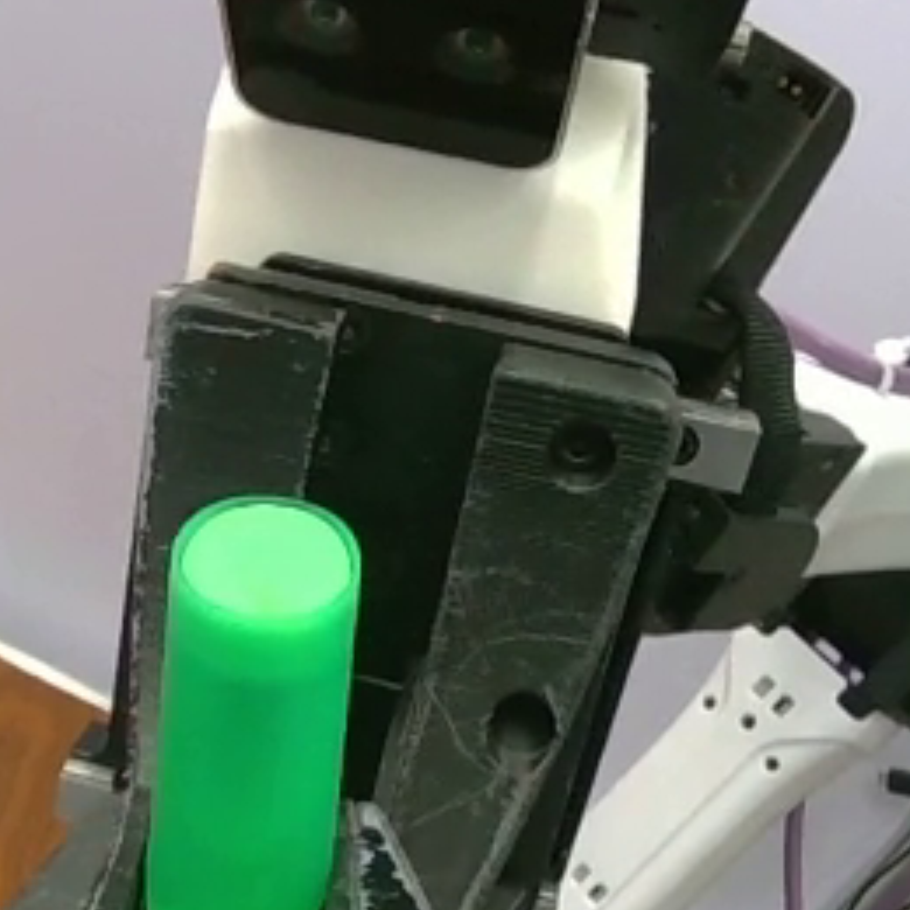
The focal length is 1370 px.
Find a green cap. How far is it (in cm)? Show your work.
Location: (264, 582)
Endpoints: (160, 734), (341, 749)
Apparent size = sqrt((341 - 160)^2 + (749 - 734)^2) = 182 px
True size: about 1.5 cm
Distance from the camera = focal length * true size / apparent size = 1370 * 1.5 / 182 = 11.3 cm
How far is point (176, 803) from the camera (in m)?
0.115
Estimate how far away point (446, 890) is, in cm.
16.3
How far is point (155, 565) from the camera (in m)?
0.168
